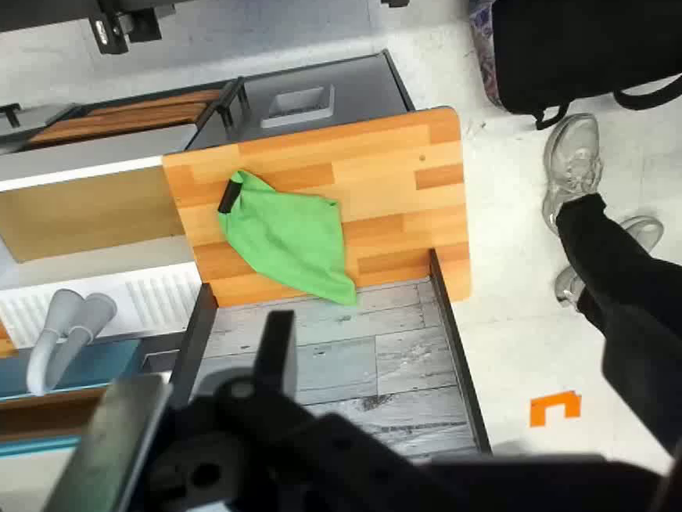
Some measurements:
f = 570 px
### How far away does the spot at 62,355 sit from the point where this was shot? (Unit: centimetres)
Close to 79.0 centimetres.

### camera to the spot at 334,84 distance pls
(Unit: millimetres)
1015 millimetres or so.

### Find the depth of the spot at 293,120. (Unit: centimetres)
Looks like 82.1 centimetres.

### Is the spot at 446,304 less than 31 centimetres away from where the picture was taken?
No

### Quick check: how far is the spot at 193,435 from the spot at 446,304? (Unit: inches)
About 24.4 inches, straight-line.

